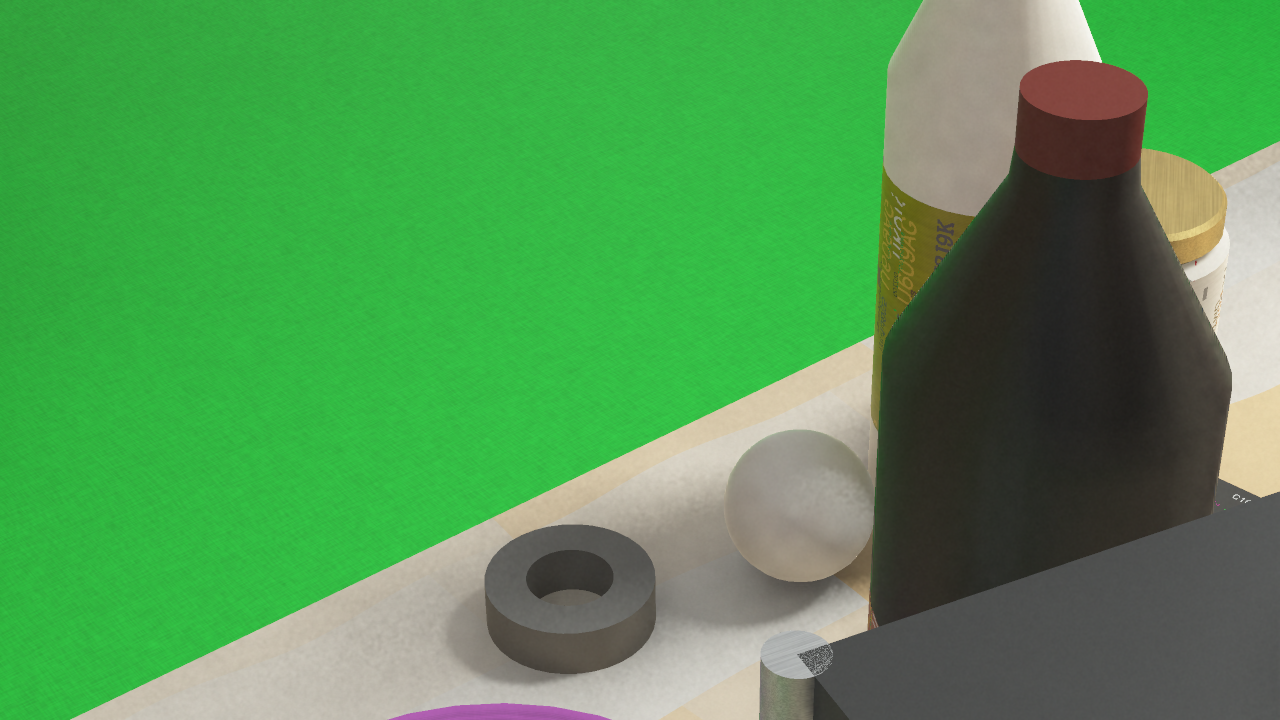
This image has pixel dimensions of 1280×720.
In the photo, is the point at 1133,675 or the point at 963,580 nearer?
the point at 1133,675

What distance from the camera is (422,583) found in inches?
35.79

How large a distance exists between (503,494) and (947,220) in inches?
59.97

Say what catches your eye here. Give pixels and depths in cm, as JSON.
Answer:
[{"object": "bottle", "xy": [1046, 367], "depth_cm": 57.7}]

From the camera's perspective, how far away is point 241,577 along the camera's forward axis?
223.4 centimetres

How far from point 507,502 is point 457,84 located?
2.826 feet

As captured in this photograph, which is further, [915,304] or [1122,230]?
[915,304]

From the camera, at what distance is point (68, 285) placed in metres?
2.653

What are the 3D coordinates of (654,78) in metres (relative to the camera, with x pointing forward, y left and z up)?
(3.035, -0.018, 0.354)

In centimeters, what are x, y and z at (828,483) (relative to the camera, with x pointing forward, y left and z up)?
(87.4, -6.8, -4.5)

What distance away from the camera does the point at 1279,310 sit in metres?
1.055

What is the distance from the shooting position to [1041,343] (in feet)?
1.891

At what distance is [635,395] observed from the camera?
8.091 ft

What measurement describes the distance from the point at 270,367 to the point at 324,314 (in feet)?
0.359

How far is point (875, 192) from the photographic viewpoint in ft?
9.171

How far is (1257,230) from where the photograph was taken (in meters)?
1.110

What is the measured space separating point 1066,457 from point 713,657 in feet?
1.034

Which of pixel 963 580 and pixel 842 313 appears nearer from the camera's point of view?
pixel 963 580
